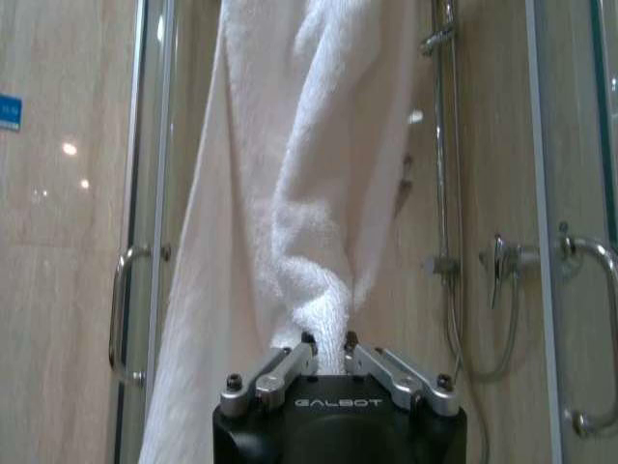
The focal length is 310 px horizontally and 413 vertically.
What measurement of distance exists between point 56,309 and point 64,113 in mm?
368

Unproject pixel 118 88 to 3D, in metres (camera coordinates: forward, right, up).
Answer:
(0.860, -0.523, 0.305)

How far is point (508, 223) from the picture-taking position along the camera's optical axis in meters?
0.787

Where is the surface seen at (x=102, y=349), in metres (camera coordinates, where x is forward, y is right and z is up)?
(0.795, -0.524, -0.212)

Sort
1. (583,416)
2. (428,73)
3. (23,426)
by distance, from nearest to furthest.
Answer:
(583,416) → (23,426) → (428,73)

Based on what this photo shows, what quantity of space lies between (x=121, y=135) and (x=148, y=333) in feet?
1.881

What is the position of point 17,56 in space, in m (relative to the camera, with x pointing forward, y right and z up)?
(0.768, -0.705, 0.327)

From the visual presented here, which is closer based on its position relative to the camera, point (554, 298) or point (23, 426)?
point (554, 298)

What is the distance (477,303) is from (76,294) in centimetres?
102.9

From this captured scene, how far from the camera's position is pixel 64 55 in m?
0.811

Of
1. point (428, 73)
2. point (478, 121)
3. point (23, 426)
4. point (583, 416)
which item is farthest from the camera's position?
point (428, 73)

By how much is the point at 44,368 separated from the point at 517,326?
1111 mm

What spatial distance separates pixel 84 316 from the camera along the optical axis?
77.7 centimetres

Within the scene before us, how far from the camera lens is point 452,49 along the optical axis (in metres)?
0.958

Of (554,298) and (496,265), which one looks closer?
(554,298)

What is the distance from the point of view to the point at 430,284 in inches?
38.52

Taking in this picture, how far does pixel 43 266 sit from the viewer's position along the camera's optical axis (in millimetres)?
751

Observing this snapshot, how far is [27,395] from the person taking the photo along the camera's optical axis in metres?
0.718

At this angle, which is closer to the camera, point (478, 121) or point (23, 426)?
point (23, 426)

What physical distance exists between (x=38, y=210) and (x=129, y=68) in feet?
1.197

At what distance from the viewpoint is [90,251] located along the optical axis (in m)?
0.796

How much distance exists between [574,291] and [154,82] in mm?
624

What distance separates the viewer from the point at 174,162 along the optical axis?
48.6cm
